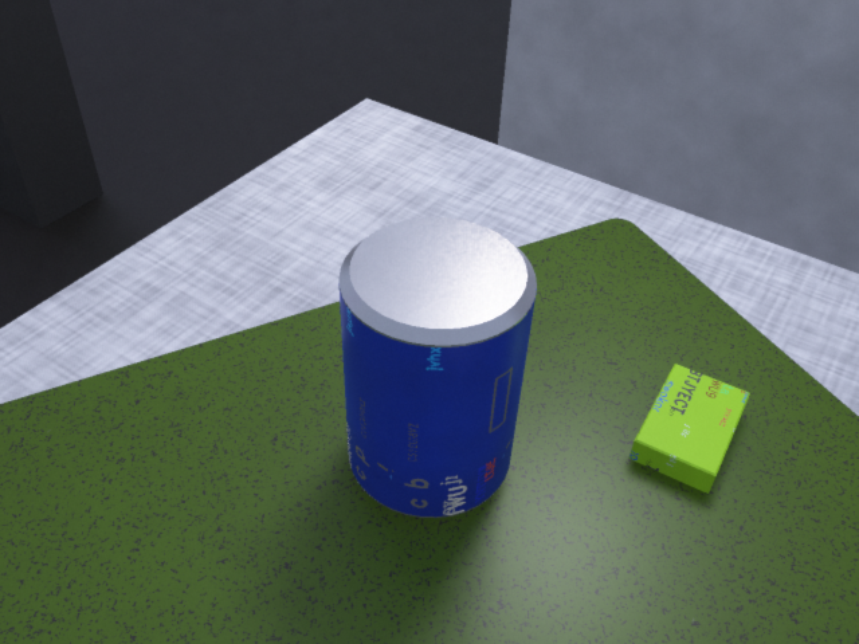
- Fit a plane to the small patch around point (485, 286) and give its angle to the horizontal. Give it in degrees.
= 0
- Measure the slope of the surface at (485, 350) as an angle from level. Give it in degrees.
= 90
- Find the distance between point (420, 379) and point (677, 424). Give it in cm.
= 15
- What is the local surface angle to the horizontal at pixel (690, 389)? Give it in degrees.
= 0
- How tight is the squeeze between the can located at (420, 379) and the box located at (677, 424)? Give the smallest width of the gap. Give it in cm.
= 6
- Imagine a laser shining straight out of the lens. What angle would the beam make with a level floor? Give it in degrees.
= 42
